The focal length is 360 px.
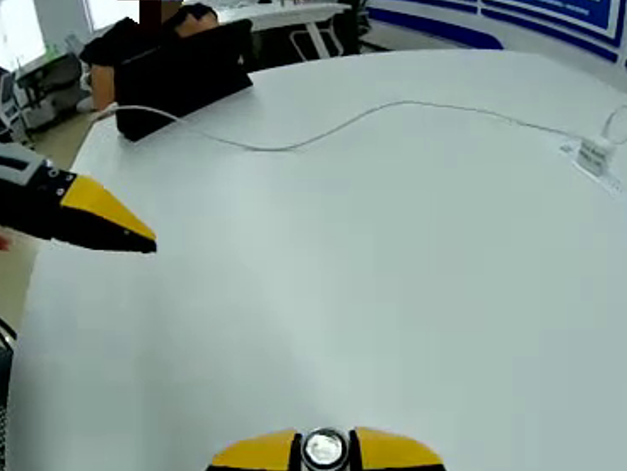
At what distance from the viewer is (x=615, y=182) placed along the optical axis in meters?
0.29

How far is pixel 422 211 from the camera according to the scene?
0.27 meters

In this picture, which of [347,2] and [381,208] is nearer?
[381,208]

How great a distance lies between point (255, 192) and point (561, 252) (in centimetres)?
25.9

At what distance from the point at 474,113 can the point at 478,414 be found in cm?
39.7

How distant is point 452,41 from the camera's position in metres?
2.60

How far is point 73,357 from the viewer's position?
194 millimetres

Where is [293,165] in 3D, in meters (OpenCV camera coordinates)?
(-0.020, -0.067, 0.342)

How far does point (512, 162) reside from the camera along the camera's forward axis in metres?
0.33

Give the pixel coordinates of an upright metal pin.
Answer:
[325, 449]

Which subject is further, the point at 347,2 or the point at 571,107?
the point at 347,2

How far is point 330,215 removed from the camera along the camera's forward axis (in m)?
0.28

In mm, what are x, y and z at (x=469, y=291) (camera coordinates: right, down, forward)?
(99, 34, 210)

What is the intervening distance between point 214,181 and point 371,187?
149 millimetres

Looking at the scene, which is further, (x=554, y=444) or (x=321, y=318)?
(x=321, y=318)

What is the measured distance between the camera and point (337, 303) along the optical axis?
0.21 metres

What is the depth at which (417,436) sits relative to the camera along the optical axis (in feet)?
0.48

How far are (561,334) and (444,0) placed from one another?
10.530ft
